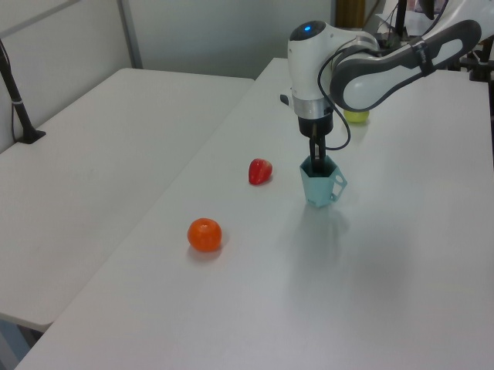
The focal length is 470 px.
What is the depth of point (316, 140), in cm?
101.2
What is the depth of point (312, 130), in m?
0.998
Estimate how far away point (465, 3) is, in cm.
77.9
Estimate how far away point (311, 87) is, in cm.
92.3
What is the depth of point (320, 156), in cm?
101.8
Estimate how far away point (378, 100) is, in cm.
83.9
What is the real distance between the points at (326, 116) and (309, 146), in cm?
8.7
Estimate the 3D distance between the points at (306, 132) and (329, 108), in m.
0.079
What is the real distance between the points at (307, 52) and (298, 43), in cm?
2.3
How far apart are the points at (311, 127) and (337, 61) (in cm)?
16.9
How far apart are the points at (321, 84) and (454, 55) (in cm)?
24.1
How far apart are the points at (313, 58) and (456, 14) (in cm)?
24.8
